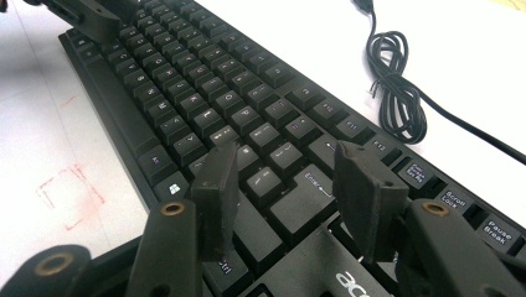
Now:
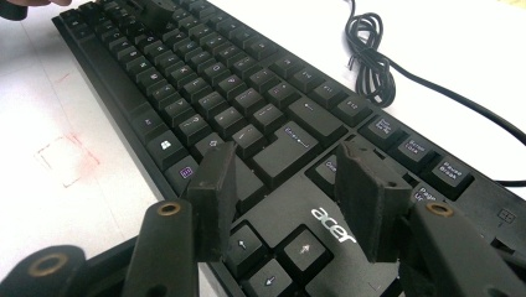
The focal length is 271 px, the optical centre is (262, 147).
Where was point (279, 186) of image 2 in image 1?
[299, 242]
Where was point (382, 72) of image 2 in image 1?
[411, 104]
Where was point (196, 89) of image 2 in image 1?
[207, 122]
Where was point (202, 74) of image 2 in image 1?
[214, 105]
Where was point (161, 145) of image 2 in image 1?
[170, 189]
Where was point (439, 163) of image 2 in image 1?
[484, 222]
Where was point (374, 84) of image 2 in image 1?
[400, 116]
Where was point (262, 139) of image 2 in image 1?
[280, 185]
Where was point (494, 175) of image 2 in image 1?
out of view
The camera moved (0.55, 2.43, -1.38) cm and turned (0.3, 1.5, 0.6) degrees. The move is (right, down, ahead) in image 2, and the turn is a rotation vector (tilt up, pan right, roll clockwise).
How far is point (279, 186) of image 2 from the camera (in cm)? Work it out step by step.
Same point in image 1: (299, 242)
Lens distortion: small
Corrected for the turn = (299, 242) rotated by (-0.3, -1.5, -0.6) degrees = (293, 243)
Shift in y = 243 - 186 = 57 px
Pixels from centre = 243 - 147 = 96 px
Depth = (focal length * move down - pixels from centre * move ahead) / shift = (271 * 2.43 - 96 * (-1.38)) / 57 = (658.53 - (-132.48)) / 57 = 791.01 / 57 = 13.9 cm
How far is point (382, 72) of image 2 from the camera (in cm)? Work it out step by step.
Same point in image 1: (411, 104)
Lens distortion: small
Corrected for the turn = (411, 104) rotated by (-0.3, -1.5, -0.6) degrees = (401, 105)
Shift in y = 105 - 72 = 33 px
Pixels from centre = 105 - 147 = -42 px
Depth = (focal length * move down - pixels from centre * move ahead) / shift = (271 * 2.43 - (-42) * (-1.38)) / 33 = (658.53 - 57.96) / 33 = 600.57 / 33 = 18.2 cm
